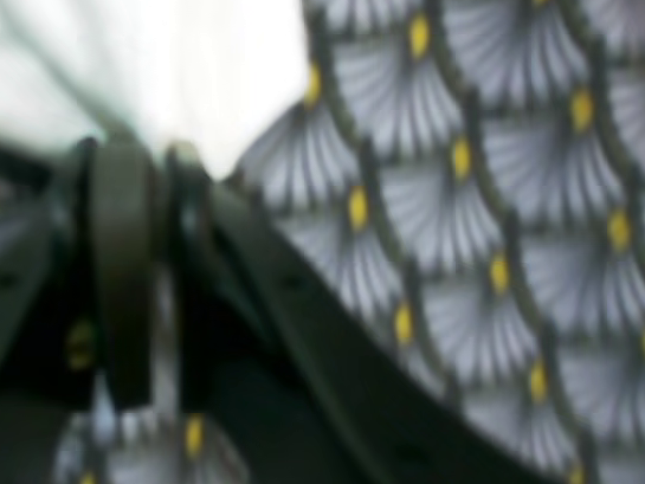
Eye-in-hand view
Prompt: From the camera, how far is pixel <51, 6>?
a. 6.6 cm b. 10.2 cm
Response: b

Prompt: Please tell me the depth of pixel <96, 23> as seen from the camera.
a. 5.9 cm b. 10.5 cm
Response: b

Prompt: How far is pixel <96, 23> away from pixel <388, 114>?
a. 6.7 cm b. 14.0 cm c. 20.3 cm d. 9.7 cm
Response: a

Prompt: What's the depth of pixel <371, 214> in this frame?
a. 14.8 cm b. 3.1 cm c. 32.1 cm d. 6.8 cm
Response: a

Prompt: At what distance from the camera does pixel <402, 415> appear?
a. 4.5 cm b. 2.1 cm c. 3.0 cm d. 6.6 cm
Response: d

